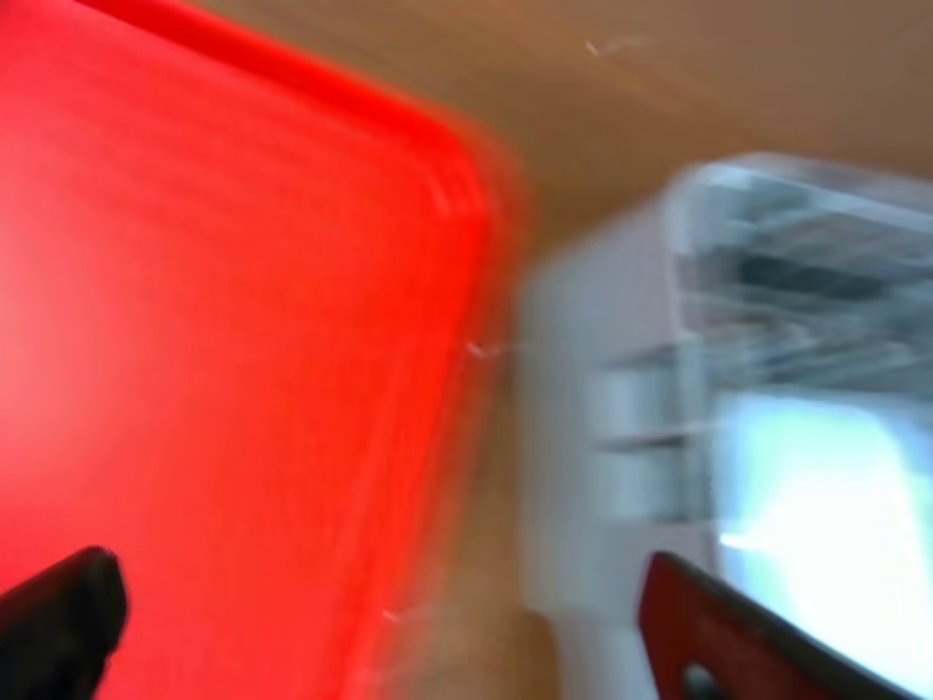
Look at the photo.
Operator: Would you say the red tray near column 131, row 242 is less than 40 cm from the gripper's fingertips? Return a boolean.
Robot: True
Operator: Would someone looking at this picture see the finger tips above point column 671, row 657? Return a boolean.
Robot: True
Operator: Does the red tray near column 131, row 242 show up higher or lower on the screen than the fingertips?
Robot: Higher
